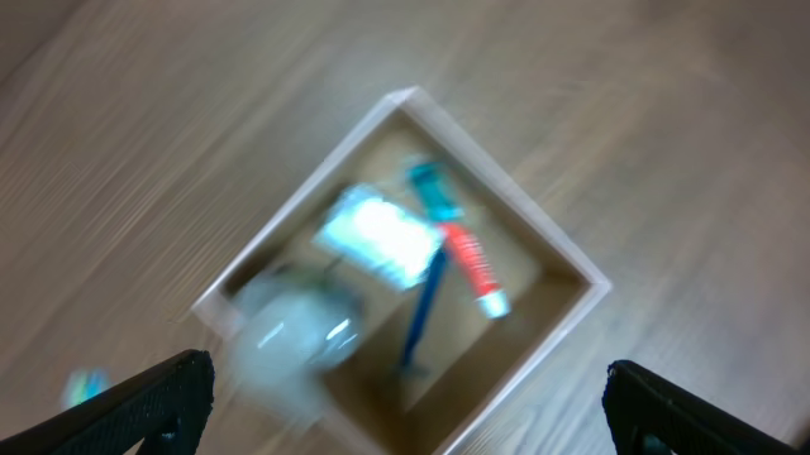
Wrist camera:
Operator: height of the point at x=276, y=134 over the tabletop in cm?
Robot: 0.0 centimetres
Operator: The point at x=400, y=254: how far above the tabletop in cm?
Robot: 2.7 centimetres
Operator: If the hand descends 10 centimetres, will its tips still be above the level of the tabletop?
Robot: yep
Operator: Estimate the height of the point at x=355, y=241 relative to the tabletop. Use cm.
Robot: 2.6 centimetres
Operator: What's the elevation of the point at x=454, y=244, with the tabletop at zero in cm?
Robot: 1.6 centimetres
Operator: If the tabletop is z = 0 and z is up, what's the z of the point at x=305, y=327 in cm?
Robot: 12.8 centimetres
